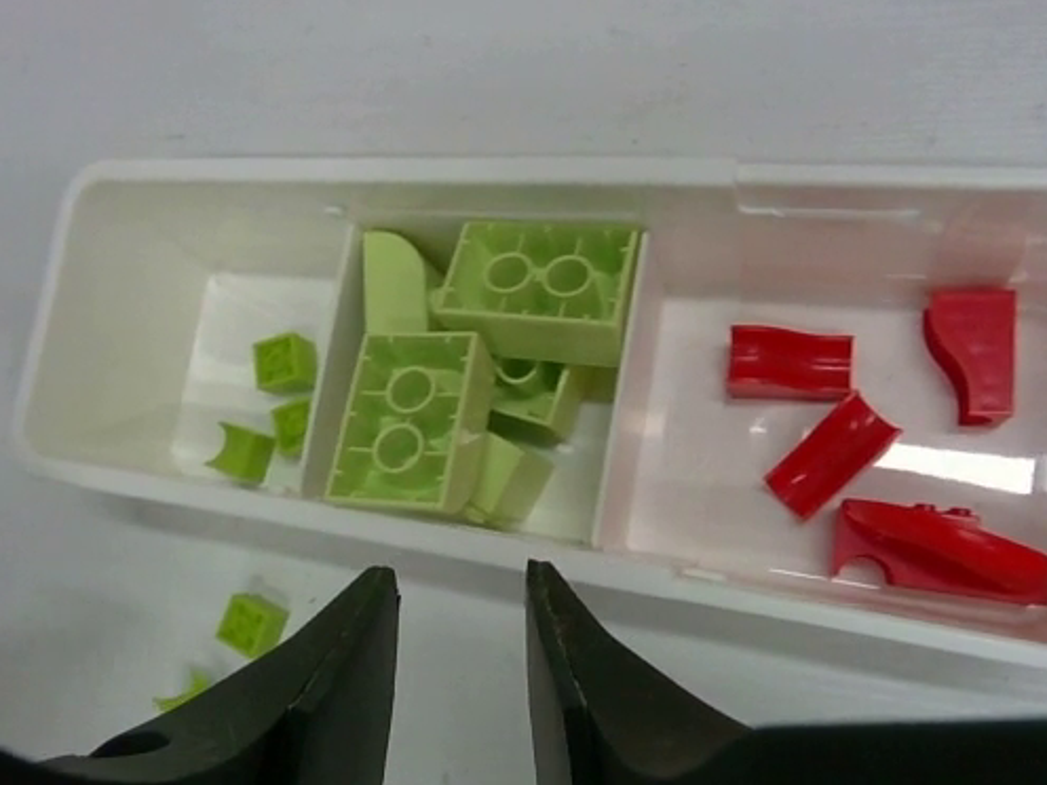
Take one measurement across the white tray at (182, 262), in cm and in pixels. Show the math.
True size ~ 9.8 cm
Edge pixels: (586, 580), (598, 160)
Size in the image = sqrt((598 - 586)**2 + (580 - 160)**2) = 420 px
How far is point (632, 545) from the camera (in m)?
0.24
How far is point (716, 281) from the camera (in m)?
0.23
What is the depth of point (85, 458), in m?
0.26
